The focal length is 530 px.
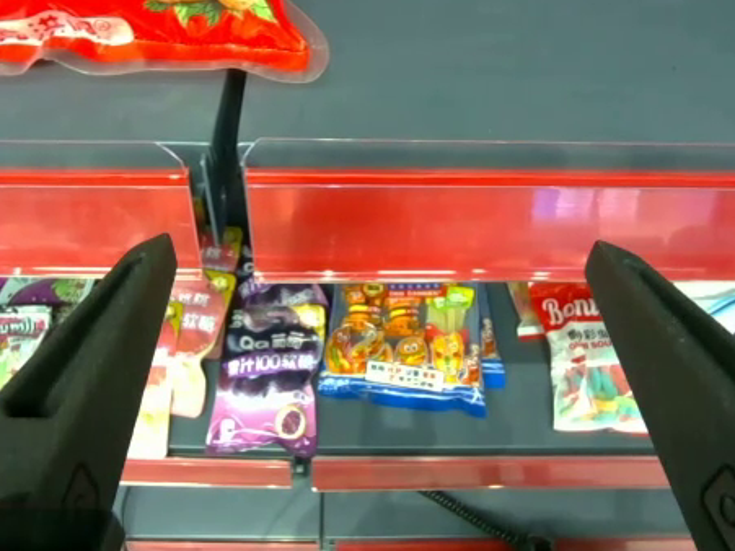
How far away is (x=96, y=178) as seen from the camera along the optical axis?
0.553 ft

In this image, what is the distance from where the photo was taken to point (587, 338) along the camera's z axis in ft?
1.800

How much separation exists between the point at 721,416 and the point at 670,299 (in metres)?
0.027

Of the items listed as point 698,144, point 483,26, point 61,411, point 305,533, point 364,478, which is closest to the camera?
point 61,411

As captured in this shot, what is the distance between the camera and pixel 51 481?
0.068 m

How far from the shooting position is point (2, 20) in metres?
0.184

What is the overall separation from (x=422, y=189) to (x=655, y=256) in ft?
0.283

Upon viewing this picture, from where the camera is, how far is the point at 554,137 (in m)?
0.176

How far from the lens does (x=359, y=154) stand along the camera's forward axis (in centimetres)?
17.1

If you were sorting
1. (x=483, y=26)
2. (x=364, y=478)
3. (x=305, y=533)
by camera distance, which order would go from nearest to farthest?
(x=483, y=26), (x=364, y=478), (x=305, y=533)

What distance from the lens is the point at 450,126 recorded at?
0.178 metres

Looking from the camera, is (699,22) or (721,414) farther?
(699,22)

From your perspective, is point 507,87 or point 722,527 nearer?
point 722,527

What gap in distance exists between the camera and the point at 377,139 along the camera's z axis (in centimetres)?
17.2

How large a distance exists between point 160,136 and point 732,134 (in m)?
0.188

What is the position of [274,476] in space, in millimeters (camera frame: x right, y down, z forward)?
(-91, 197, 517)

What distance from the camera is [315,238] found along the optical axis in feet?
0.583

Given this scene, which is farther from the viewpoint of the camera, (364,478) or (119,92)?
(364,478)

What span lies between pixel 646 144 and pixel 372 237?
0.093 meters

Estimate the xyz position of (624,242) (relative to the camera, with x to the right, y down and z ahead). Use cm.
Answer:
(8.7, -1.1, 18.5)

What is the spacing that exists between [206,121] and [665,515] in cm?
94.5

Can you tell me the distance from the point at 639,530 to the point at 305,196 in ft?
2.941

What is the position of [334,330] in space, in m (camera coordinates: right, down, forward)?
(-0.033, 0.055, 0.533)
